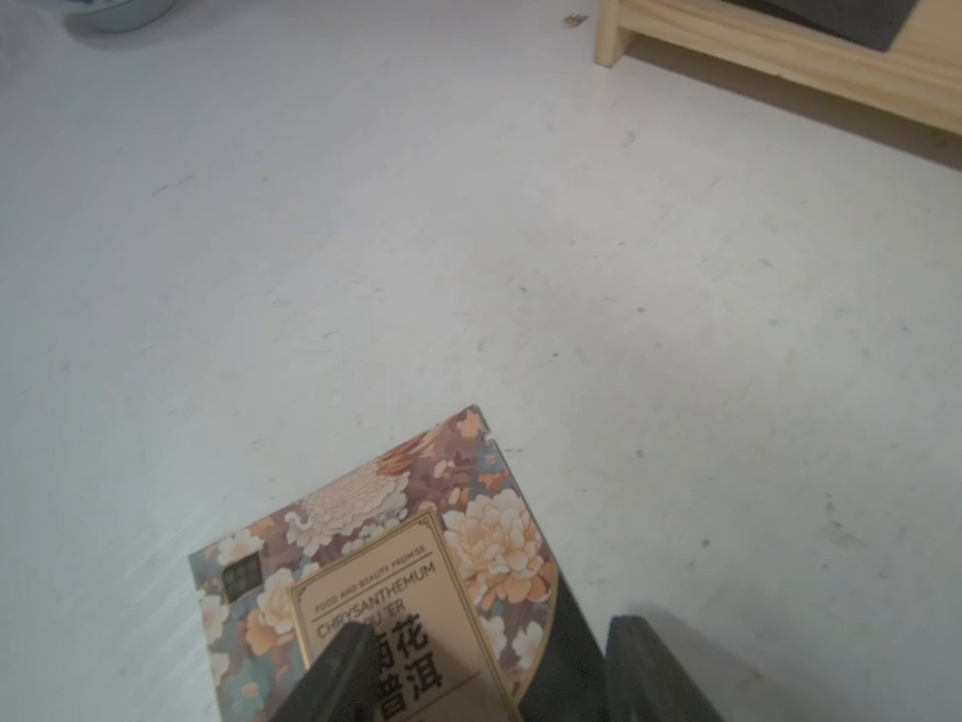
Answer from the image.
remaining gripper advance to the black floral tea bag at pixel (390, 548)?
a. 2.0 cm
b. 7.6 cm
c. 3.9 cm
a
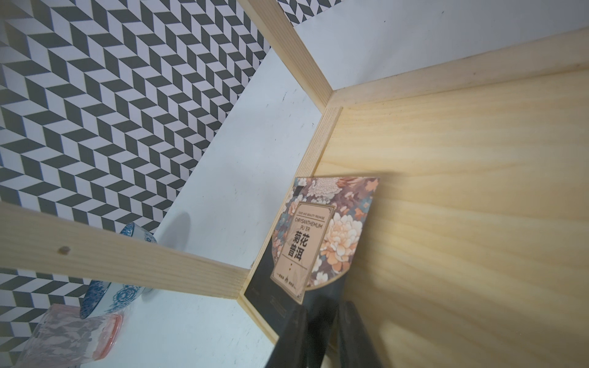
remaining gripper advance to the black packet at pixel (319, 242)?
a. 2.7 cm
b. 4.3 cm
a
